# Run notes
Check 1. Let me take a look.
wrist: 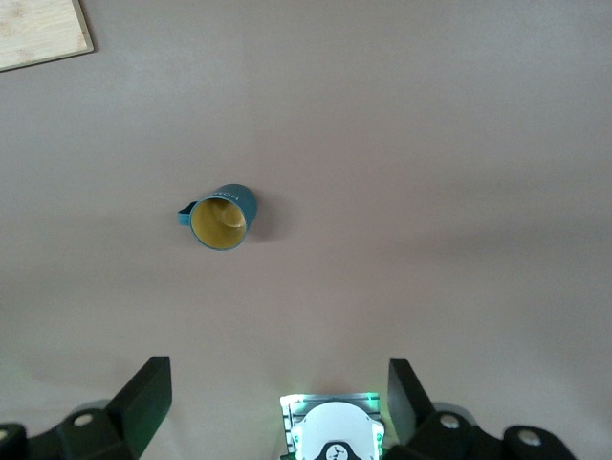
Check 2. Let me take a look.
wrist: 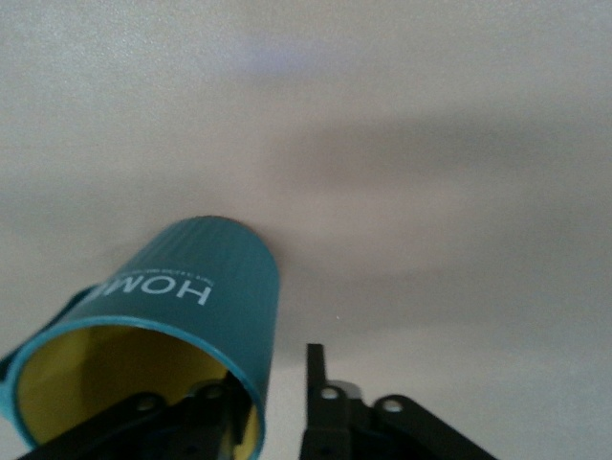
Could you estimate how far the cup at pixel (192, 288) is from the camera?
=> 13.0 cm
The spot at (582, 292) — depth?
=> 21.0 cm
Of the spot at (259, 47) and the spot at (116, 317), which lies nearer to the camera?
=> the spot at (116, 317)
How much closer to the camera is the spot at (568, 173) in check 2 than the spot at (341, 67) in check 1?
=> 35.1 cm
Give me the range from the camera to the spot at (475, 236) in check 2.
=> 19.8 cm
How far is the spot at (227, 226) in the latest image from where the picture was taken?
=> 18.6 cm
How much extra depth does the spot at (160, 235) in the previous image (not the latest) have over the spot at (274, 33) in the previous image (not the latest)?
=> 11.3 cm
